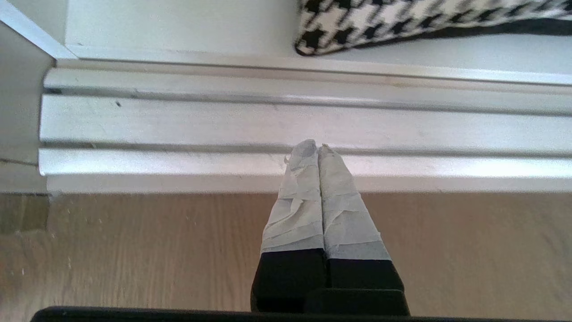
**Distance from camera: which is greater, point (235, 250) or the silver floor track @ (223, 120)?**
Point (235, 250)

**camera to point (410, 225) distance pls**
30.9 cm

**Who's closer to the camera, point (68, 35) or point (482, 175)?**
Point (68, 35)

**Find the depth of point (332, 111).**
23.9 cm

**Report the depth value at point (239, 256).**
28.3 cm

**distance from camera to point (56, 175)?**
21.3 cm

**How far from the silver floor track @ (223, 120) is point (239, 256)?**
13.6 cm

